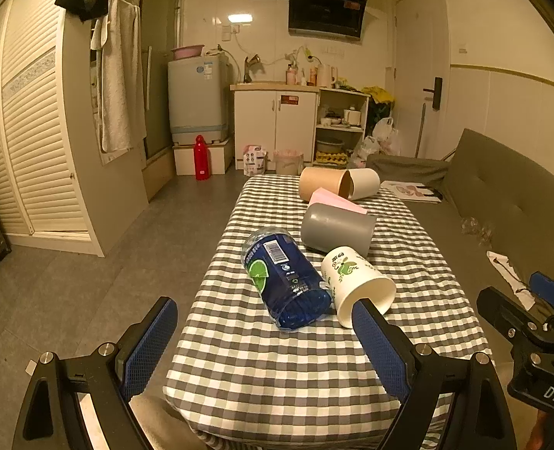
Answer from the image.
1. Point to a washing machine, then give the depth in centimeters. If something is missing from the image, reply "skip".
<196, 95>, 168 cm
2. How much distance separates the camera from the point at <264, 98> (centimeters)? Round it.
approx. 183 cm
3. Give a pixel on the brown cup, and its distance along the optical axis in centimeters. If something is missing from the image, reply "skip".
<323, 183>, 44 cm
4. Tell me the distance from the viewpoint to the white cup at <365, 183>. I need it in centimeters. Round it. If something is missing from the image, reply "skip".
approx. 50 cm
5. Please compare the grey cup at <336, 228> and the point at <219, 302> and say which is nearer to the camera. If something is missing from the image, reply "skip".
the point at <219, 302>
